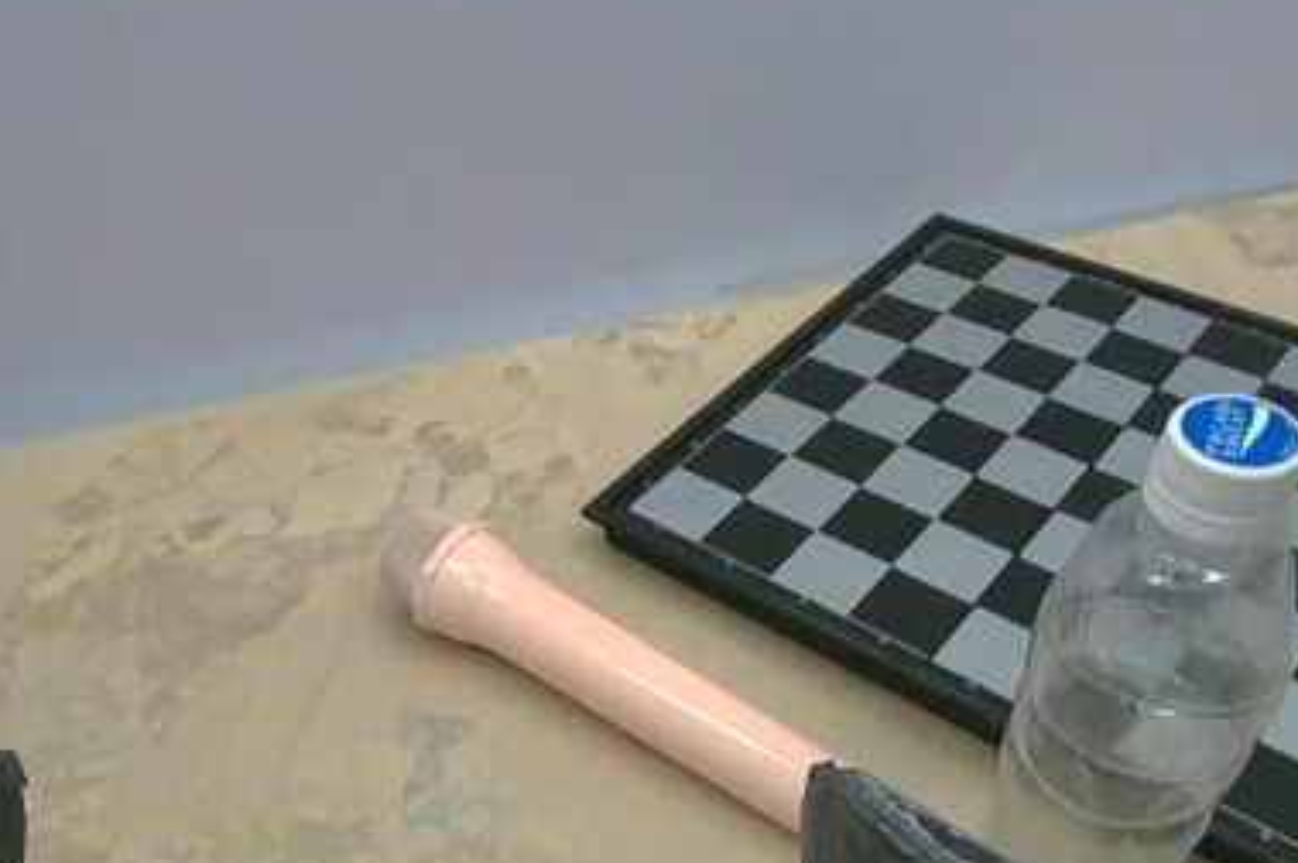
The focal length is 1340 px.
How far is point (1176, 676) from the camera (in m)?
0.32
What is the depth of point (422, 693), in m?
0.54
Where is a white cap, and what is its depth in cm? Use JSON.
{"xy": [1227, 464], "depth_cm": 29.2}
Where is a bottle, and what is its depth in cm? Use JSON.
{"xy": [1159, 659], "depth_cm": 32.4}
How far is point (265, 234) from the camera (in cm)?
67.5
